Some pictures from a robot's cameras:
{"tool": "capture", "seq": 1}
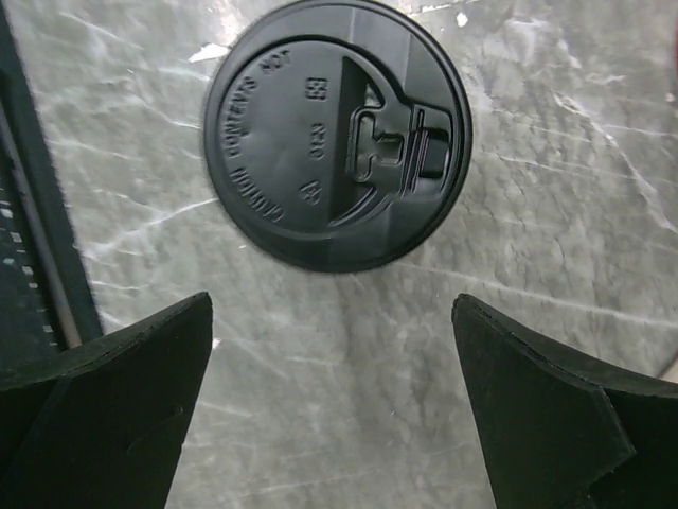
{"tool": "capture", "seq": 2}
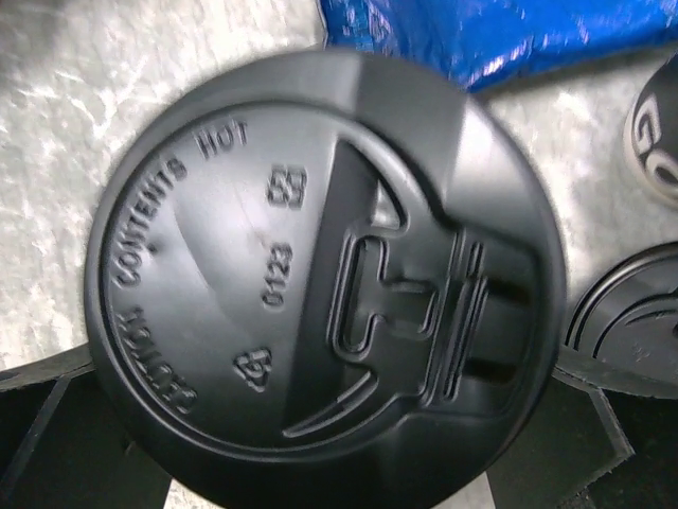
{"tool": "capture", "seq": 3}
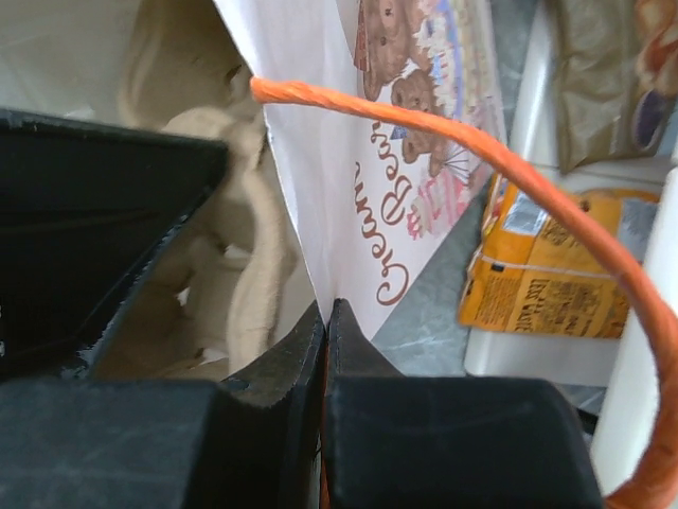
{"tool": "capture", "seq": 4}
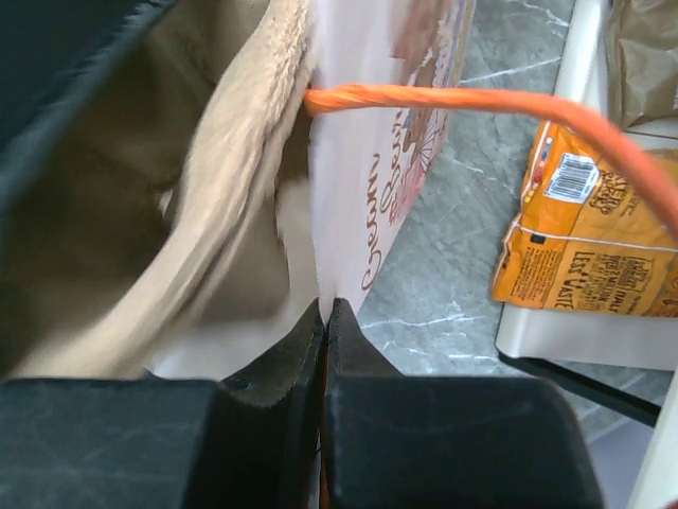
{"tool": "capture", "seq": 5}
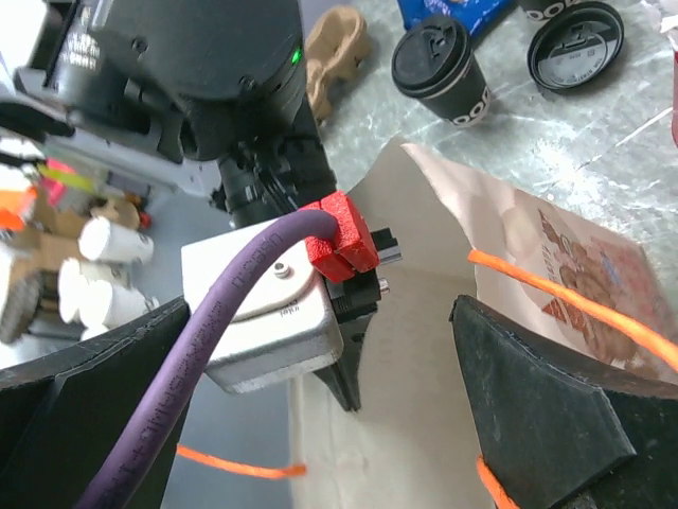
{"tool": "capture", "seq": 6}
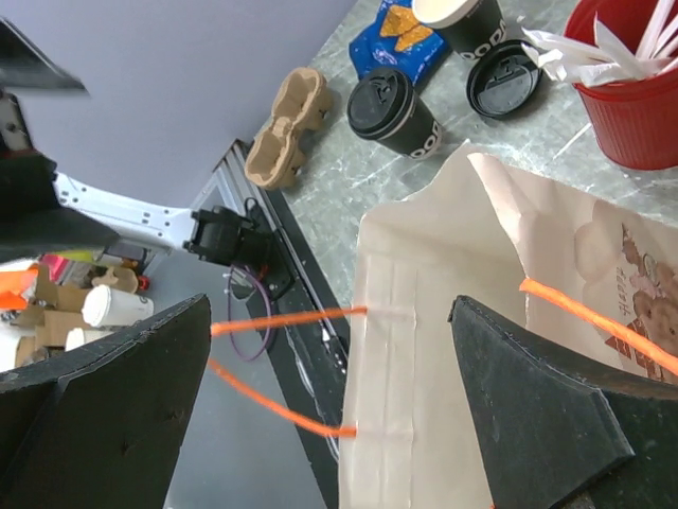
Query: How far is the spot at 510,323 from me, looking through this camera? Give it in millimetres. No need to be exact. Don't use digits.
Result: One hundred twelve millimetres
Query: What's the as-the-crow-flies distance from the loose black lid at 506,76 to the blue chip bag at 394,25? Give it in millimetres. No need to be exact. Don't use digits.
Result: Two hundred nineteen millimetres
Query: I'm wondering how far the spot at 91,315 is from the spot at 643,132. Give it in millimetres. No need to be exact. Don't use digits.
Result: One thousand one millimetres
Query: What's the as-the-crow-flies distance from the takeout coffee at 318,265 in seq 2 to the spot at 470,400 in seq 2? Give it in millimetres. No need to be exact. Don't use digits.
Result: Thirty-three millimetres
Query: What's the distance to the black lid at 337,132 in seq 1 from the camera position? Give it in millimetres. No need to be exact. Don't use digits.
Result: One hundred twenty-eight millimetres
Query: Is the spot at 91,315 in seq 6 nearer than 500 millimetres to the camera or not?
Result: No
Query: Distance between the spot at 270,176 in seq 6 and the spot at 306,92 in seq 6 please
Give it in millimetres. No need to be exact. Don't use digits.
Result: One hundred sixty-five millimetres
